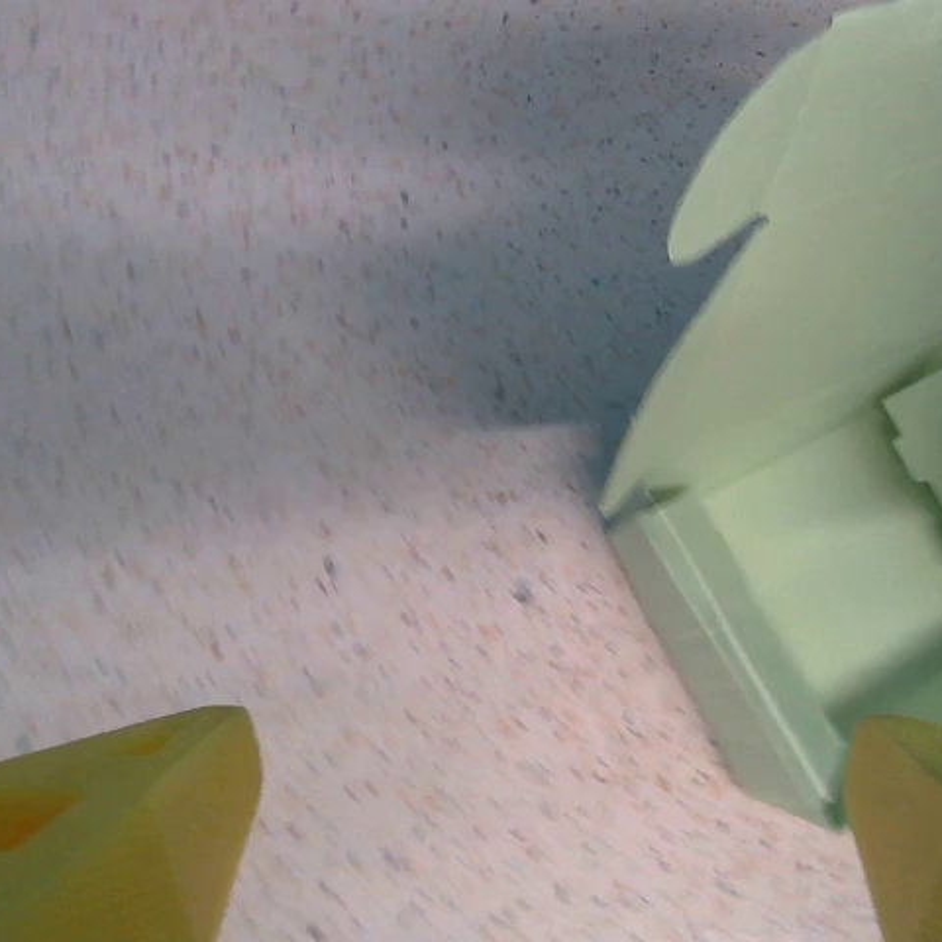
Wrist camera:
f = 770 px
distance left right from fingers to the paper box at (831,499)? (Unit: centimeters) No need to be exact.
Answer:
11 to the right
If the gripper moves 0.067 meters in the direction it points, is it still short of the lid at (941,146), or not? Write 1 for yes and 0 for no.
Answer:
1
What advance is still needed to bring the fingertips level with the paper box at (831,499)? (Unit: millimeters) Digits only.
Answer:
198
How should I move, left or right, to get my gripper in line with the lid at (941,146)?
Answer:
right
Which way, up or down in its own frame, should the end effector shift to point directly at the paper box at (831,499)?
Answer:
down
